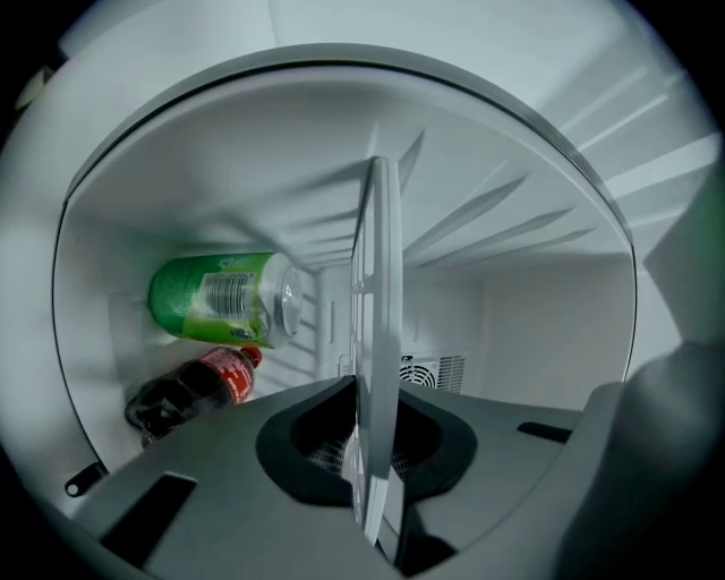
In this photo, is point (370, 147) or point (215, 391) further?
point (215, 391)

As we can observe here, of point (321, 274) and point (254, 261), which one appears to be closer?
point (254, 261)

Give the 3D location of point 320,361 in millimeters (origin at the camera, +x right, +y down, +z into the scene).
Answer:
(-58, 99, 226)

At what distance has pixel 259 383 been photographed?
0.211 m

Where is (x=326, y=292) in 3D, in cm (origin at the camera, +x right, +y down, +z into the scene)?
(-4.7, 0.1, 22.7)

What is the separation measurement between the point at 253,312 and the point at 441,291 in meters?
0.240

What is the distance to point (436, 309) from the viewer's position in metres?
0.242

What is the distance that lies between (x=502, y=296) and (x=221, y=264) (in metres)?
0.321

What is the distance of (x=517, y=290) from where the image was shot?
187 mm

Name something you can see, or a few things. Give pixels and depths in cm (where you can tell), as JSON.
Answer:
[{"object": "cola bottle", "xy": [187, 390]}, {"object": "green can", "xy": [221, 298], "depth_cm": 7.8}, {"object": "shelf", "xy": [373, 339]}]

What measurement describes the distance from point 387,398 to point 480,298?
269mm

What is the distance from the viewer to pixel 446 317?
0.243 meters

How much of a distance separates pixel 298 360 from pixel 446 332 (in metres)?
0.223

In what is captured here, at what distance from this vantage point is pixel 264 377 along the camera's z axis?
0.698 ft

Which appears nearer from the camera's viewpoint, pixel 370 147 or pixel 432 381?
pixel 370 147

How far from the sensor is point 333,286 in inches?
8.96

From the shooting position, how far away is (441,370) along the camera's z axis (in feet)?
0.793

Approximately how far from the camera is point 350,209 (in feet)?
0.298
